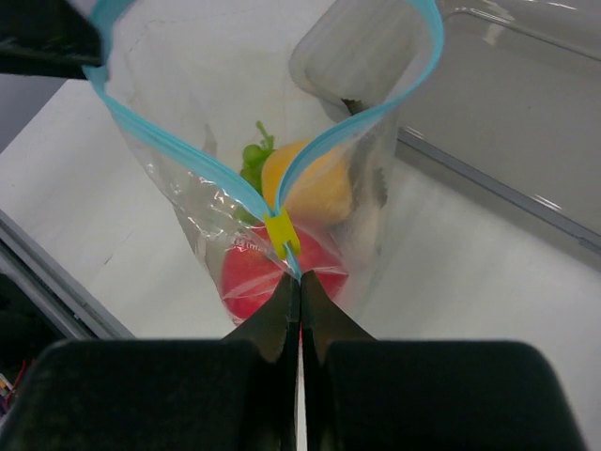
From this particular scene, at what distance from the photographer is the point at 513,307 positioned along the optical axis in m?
0.333

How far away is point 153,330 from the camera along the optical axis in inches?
15.69

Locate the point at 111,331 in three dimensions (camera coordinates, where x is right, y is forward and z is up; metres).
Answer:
(-0.216, 0.409, -0.114)

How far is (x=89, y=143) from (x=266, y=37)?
0.285m

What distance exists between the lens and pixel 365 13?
0.415 meters

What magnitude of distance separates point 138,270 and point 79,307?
0.274 feet

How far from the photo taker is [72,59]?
159 mm

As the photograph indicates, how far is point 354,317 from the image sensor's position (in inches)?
14.13

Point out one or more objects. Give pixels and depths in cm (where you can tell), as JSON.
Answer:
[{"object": "thin teal-blue zipper strip", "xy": [178, 155]}, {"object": "small yellow slider", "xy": [280, 232]}, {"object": "orange round fruit", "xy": [317, 188]}, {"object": "red round fruit", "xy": [252, 280], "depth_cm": 19.2}, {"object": "clear crinkly bag", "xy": [188, 221]}]

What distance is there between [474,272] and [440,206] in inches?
2.93

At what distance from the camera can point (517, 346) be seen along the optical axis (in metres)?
0.034

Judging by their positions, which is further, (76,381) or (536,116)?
(536,116)

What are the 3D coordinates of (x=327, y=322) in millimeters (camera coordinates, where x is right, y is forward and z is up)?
(6, 90, -23)

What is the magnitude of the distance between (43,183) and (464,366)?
1.992 ft

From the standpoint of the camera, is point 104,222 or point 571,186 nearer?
point 571,186

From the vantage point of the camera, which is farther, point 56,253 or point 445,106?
point 56,253

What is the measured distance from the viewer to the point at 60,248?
0.461 meters

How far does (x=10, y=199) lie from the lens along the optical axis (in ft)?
1.662
